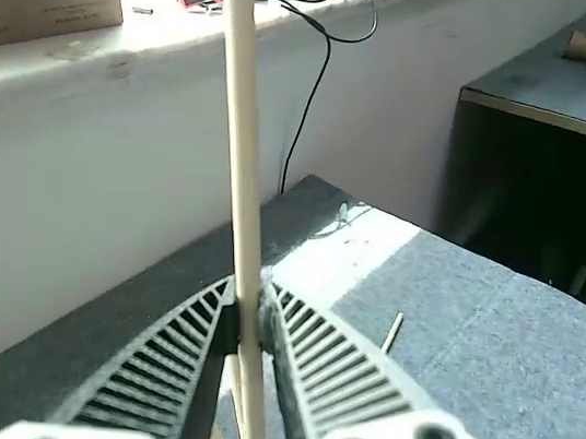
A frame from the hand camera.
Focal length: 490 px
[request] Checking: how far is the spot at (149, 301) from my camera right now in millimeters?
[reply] 522
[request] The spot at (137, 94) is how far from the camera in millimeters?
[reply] 451
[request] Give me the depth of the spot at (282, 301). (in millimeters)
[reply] 121
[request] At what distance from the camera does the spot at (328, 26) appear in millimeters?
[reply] 629
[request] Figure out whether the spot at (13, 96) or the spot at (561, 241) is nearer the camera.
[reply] spot at (13, 96)
